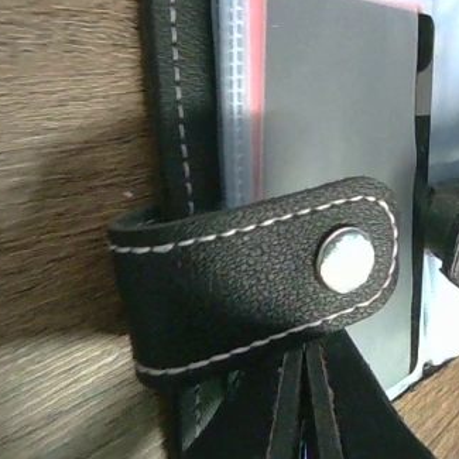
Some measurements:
Input: A cursor meant for the round metal snap seen at (348, 259) was placed on the red card seen at (253, 88) by mistake. Which direction, as seen in this photo, corrects it: left or right?
Output: right
Input: Suppose the plain grey card seen at (338, 157) gets flicked horizontally so it leaves the picture as soon as possible. Does it go left or right?
Output: right
Input: Which side of the round metal snap seen at (348, 259), right or left as the camera sees it, would you poke so that it slides closer to the red card seen at (253, 88)?
Output: right
Input: In a y-up frame laid over the photo, is the y component of the offset vector from the strap seen at (253, 280) toward the red card seen at (253, 88) positive or negative?
Output: positive
Input: If a marble started at the plain grey card seen at (338, 157) and rolled straight toward the left edge of the photo, would it cross the photo's centre line?
Output: yes
